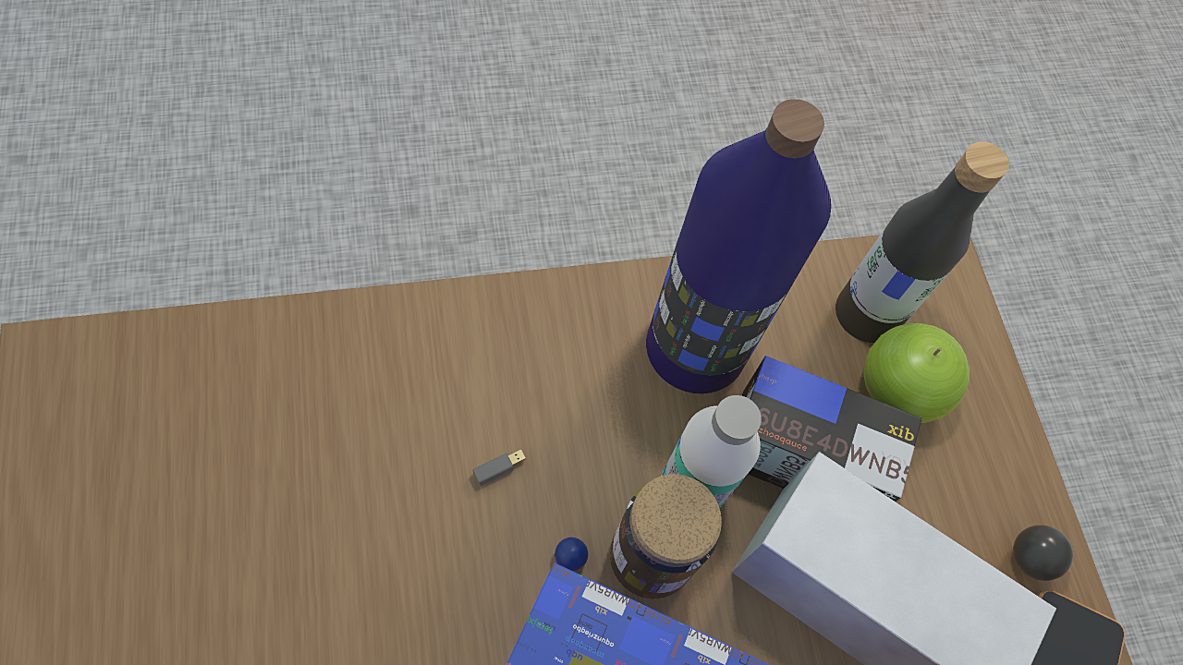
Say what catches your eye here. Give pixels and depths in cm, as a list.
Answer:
- box (886,578): 65.6 cm

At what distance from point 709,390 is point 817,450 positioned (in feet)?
0.391

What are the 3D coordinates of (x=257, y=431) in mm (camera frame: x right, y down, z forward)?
(-264, 79, 761)

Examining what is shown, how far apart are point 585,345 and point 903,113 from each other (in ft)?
3.827

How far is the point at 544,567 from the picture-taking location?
2.414 ft

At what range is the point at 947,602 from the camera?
0.653m

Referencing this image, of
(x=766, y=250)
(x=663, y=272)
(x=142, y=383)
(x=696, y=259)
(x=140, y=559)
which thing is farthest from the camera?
(x=663, y=272)

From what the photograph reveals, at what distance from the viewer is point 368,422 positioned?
0.773 m

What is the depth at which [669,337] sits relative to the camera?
752 millimetres

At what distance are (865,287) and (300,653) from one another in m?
0.520

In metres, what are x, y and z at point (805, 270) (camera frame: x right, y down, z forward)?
(0.194, -0.056, 0.871)

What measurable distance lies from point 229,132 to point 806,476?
126.8cm

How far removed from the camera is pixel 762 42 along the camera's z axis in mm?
1792

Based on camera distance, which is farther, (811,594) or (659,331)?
(659,331)

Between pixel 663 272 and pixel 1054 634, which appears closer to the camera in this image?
pixel 1054 634

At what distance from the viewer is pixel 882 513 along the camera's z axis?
676mm

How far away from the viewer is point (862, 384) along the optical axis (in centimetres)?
82.6

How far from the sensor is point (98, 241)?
149.6cm
